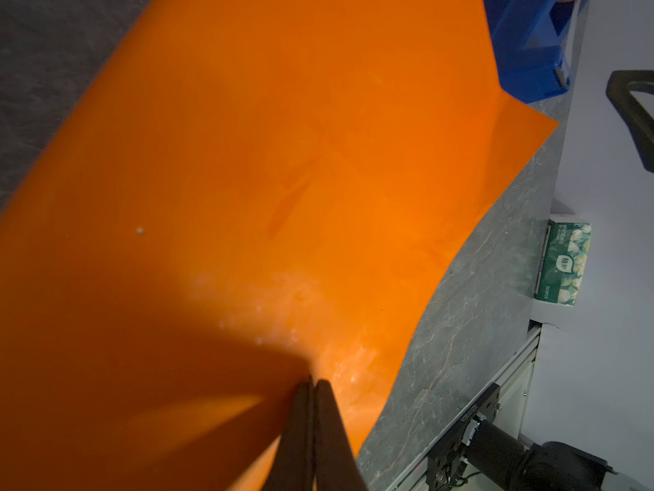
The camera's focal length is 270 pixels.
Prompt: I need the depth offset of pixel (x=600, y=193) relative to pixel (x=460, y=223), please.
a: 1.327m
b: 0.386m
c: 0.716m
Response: b

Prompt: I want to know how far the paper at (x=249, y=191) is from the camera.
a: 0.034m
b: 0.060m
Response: b

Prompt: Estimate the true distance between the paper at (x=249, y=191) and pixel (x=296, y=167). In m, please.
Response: 0.013m

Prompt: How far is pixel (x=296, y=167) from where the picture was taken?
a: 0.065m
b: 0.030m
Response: a

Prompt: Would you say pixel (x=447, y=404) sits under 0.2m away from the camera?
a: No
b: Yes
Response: a

